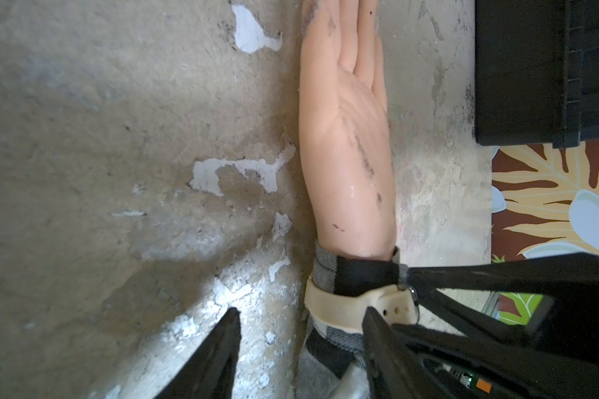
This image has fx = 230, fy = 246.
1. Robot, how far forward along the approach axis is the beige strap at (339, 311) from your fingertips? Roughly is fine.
about 0.01 meters
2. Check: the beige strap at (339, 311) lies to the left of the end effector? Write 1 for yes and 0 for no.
0
